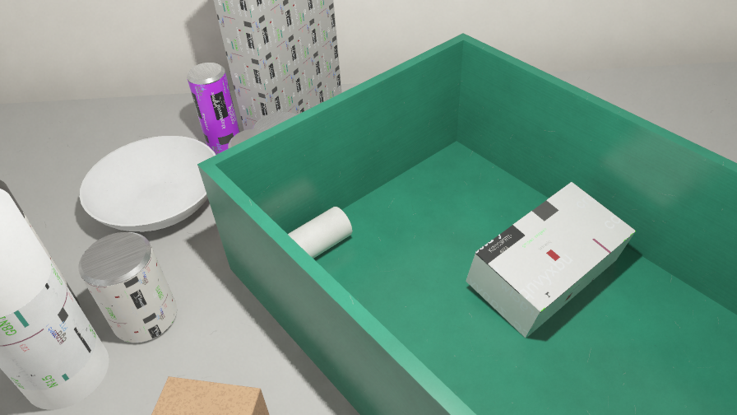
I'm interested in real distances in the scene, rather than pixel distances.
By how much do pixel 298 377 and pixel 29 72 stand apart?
0.807m

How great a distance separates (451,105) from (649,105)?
0.343 meters

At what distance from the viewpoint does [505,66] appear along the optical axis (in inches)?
29.86

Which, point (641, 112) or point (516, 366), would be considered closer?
point (516, 366)

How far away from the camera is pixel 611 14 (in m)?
1.035

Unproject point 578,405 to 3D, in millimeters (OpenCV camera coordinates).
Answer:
(208, 196, 598)

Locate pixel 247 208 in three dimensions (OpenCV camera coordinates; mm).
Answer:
(-117, 1, 582)

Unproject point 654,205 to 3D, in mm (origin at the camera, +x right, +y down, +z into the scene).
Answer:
(323, -2, 682)

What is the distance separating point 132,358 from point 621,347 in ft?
1.740

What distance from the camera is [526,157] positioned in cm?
80.9

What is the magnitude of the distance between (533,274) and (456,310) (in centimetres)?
10.1

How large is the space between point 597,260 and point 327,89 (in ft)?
1.644

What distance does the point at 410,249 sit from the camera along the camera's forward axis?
2.487ft

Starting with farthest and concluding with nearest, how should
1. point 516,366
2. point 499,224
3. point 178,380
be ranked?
point 499,224 → point 516,366 → point 178,380

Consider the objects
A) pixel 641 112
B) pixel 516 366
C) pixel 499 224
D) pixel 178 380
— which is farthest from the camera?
pixel 641 112

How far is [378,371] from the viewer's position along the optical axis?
49.7cm

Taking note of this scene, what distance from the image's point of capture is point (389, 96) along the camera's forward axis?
757 mm

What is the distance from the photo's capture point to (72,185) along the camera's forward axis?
88.2 centimetres

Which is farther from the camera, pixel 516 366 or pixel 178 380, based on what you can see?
pixel 516 366

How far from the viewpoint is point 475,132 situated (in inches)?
34.11

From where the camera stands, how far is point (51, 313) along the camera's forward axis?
1.826ft

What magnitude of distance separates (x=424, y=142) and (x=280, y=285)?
1.140 ft
